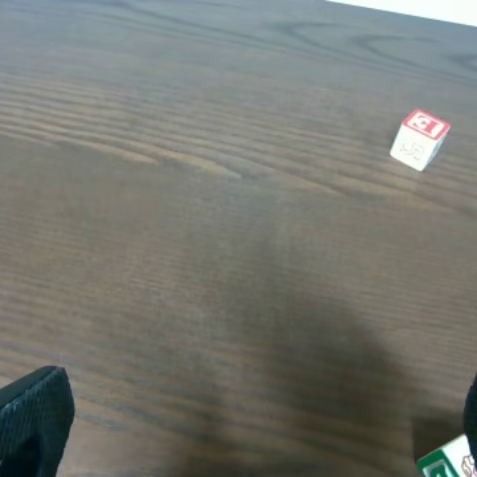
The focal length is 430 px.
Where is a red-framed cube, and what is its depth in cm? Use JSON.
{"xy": [419, 139], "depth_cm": 32.3}
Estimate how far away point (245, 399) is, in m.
0.212
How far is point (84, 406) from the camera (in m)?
0.202
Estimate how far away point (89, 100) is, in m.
0.353
